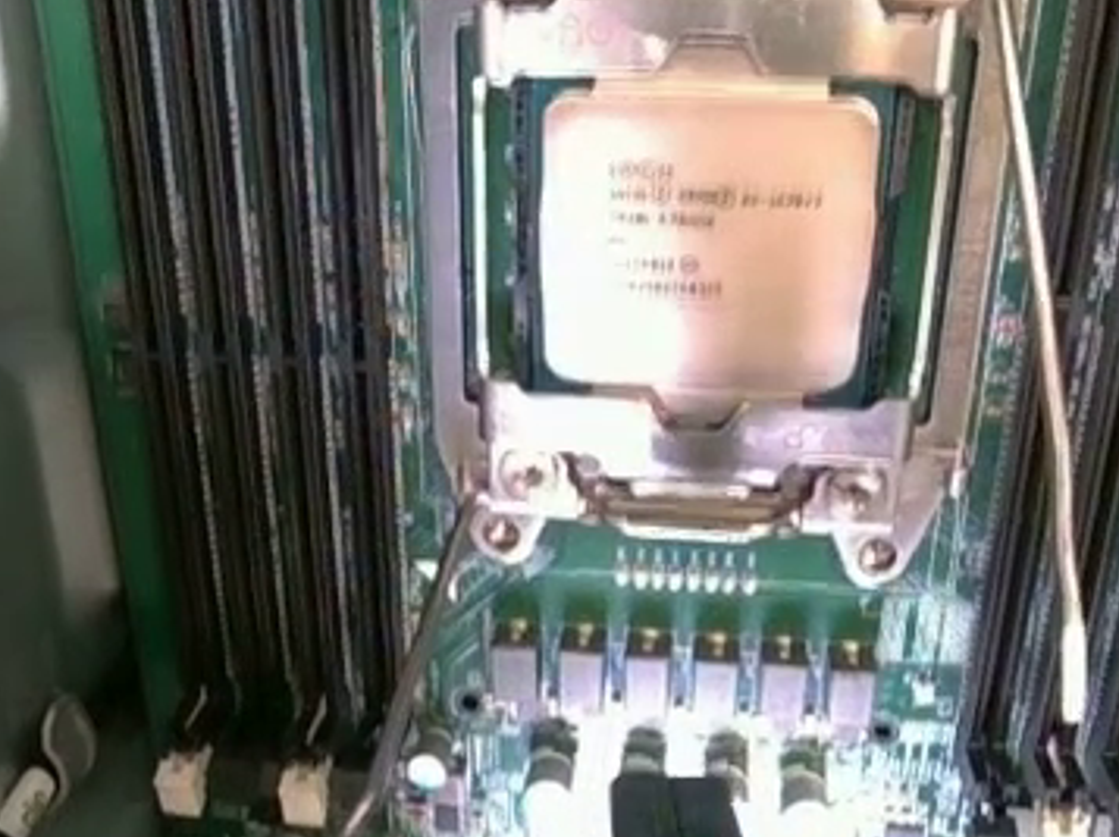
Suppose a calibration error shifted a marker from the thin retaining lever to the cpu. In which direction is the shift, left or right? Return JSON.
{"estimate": "left"}
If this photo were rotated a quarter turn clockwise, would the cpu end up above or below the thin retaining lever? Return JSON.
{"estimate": "above"}
